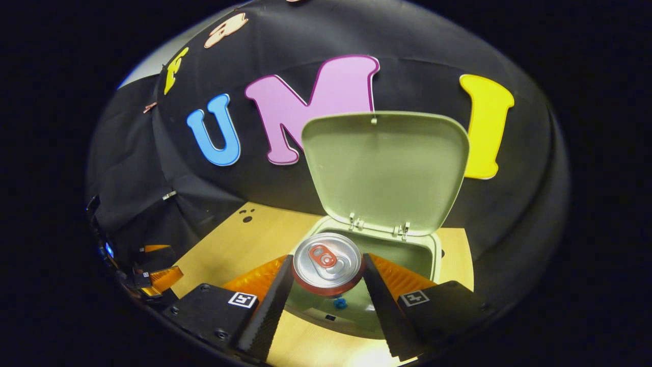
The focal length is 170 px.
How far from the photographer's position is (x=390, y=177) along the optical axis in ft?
0.579

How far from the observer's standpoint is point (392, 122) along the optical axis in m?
0.133

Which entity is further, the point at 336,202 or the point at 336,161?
the point at 336,202

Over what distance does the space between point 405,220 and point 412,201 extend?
0.042 metres

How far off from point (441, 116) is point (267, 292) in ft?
0.650

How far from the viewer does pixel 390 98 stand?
0.258m

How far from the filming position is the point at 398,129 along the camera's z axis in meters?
0.135

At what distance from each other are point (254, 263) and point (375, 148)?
1.864 ft

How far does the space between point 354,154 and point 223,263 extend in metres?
0.649

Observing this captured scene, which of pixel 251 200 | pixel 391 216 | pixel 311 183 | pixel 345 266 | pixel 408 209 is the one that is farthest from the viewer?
pixel 251 200

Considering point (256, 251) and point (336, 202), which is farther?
point (256, 251)

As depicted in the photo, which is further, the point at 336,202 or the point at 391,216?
the point at 336,202

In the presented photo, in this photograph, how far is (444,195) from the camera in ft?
0.496

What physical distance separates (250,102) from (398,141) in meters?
0.413

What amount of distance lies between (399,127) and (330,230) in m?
0.210

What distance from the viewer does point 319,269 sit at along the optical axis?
0.387ft

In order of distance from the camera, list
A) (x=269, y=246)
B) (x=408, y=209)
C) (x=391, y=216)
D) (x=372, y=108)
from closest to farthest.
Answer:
1. (x=408, y=209)
2. (x=391, y=216)
3. (x=372, y=108)
4. (x=269, y=246)

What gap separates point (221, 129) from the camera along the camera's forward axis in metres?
0.449

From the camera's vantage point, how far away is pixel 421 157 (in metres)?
0.141

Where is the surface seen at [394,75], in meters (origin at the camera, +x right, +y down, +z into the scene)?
(0.127, -0.247, 0.219)

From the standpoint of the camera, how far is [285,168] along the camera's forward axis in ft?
1.646

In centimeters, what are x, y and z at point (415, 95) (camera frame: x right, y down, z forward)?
(17.1, -20.6, 23.1)

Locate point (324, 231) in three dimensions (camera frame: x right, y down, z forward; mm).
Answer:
(-4, 77, 267)
